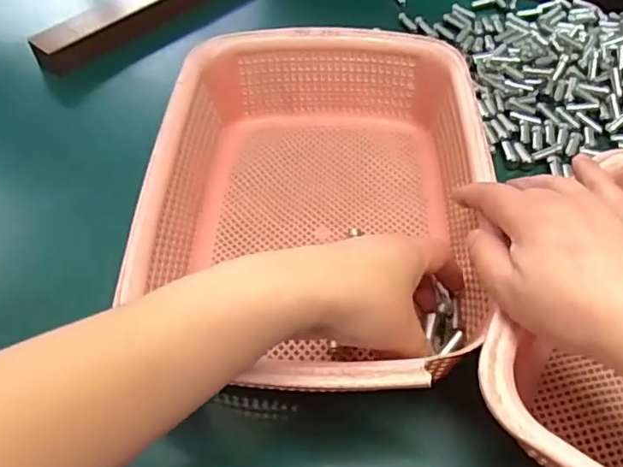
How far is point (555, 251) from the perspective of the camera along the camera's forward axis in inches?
10.66

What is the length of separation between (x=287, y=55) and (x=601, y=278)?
0.986 feet

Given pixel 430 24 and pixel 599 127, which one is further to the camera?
pixel 430 24

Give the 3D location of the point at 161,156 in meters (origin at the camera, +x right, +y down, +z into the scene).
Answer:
(-0.095, -0.048, 0.372)

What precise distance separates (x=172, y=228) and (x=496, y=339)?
0.21m

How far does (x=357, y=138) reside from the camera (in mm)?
488

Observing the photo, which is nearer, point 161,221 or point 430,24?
point 161,221

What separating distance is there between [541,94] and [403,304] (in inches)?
12.56

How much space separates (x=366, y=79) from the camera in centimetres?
47.4

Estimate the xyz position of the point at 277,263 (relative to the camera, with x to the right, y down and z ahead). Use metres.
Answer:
(-0.014, 0.013, 0.245)

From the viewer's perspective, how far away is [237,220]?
0.44 metres

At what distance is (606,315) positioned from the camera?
24.8cm

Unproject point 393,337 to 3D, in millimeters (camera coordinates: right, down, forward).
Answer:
(40, 51, 284)

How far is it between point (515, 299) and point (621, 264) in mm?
50

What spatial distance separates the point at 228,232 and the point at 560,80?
1.072ft

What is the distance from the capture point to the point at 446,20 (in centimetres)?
58.4

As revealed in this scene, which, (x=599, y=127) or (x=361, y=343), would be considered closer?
(x=361, y=343)

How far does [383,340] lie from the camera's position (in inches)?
11.06

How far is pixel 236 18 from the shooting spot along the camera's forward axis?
0.61 meters

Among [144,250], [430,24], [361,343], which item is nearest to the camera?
[361,343]

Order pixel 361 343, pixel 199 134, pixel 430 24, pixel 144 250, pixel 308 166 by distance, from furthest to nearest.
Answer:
pixel 430 24 > pixel 308 166 > pixel 199 134 > pixel 144 250 > pixel 361 343

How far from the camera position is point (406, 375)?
0.28 metres

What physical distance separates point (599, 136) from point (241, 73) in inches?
11.70
